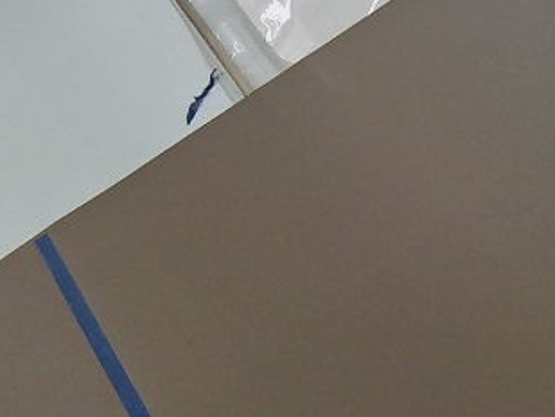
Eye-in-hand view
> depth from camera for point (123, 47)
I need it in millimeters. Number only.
778
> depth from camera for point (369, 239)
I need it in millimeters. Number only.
498
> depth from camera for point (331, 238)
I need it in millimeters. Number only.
505
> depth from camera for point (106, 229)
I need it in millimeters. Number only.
551
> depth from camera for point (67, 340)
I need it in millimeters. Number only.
519
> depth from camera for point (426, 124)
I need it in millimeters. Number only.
527
